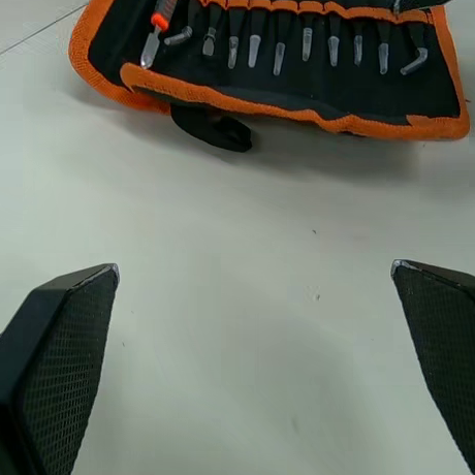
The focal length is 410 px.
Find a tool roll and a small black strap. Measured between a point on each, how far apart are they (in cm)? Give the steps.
Tool roll: at (327, 58), depth ≈ 22.9 cm
Small black strap: at (226, 133), depth ≈ 20.2 cm
Difference across the image ≈ 7.6 cm
Depth difference = 22.9 − 20.2 = 2.7 cm
Straight-line distance = √(difference across the image² + depth difference²) = √(7.6² + 2.7²) = 8.1 cm
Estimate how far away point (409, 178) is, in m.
0.202
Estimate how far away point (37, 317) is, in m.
0.067
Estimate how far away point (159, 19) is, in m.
0.224
